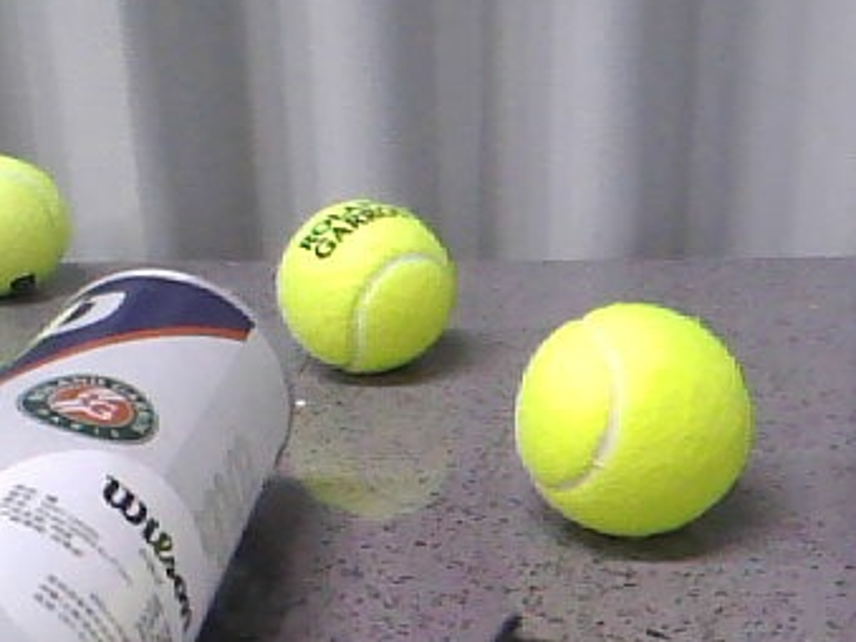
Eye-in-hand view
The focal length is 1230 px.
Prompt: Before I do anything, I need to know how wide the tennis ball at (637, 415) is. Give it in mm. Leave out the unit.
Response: 64

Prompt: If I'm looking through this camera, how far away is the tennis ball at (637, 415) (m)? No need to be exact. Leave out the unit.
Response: 0.32

